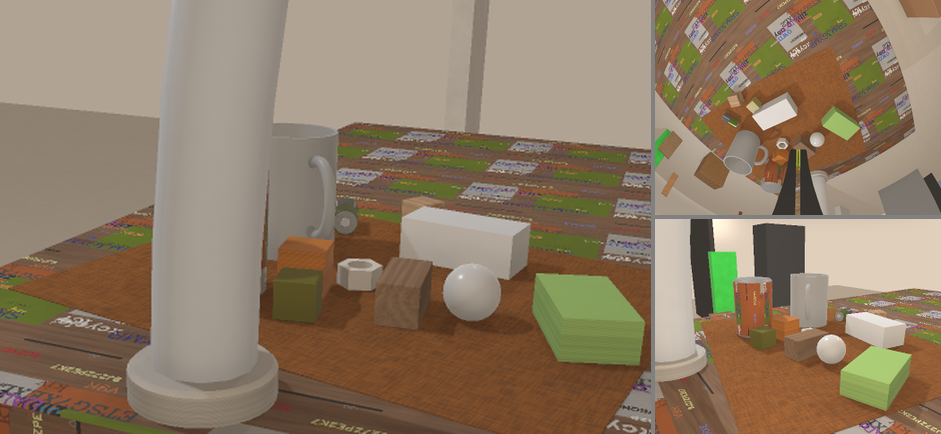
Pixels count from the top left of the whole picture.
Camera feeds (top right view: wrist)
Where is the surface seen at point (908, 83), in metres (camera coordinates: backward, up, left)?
(-1.011, 0.217, -0.995)

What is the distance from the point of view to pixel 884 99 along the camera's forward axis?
362 mm

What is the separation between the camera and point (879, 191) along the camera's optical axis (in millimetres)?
1915

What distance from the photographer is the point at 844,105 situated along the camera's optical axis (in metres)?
0.373

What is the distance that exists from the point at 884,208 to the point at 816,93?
2498 mm

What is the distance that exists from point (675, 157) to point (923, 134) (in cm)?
369.9

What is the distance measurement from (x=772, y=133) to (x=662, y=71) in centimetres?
45.5

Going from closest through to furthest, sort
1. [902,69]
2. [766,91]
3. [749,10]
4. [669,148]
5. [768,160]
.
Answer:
[749,10], [766,91], [768,160], [902,69], [669,148]

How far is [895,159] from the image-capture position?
1.511 m

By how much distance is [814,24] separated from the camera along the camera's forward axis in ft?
0.913

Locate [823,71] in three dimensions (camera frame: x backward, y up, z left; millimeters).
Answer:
(-330, 86, -61)

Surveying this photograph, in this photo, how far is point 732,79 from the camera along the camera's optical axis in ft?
1.129

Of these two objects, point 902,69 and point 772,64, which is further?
point 902,69

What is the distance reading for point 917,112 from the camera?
115.2 centimetres

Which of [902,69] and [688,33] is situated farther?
[902,69]

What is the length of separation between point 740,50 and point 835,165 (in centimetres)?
49.4

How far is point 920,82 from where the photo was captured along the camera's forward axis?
99.5 centimetres
